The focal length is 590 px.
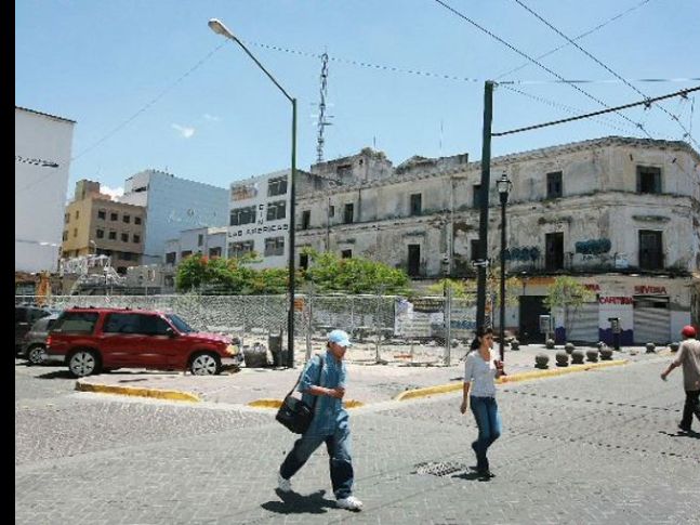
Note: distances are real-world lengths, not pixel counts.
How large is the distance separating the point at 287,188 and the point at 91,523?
51174 millimetres

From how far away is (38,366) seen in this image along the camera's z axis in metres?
16.6

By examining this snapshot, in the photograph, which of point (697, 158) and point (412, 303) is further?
point (697, 158)

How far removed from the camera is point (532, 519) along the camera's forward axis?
15.9 feet

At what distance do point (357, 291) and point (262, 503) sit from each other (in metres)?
29.1

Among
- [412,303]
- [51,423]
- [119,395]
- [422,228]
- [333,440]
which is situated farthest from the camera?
[422,228]

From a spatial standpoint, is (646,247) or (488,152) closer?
(488,152)

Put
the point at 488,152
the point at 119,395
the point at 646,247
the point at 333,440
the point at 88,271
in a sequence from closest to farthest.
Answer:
the point at 333,440, the point at 119,395, the point at 488,152, the point at 646,247, the point at 88,271

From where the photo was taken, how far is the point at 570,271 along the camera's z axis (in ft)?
116

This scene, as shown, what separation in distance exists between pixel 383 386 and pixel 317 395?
26.6 ft

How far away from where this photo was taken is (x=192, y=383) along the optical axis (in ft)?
41.9

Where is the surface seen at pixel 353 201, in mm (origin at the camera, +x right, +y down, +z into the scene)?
(282, -5082, 49821)

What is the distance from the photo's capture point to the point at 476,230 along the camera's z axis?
4188cm

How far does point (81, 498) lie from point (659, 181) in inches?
1462

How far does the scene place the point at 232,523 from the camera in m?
4.70

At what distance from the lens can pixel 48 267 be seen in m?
38.6

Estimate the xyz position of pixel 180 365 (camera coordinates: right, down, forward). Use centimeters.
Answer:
(-411, 249, 1449)

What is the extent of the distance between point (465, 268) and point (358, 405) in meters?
31.8

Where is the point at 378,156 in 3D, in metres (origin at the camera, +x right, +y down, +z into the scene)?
(2.68, -10.07, 56.36)

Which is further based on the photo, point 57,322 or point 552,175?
point 552,175

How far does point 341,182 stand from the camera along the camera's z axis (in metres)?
56.8

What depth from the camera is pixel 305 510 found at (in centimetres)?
506

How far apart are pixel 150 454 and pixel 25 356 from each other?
12.2 m
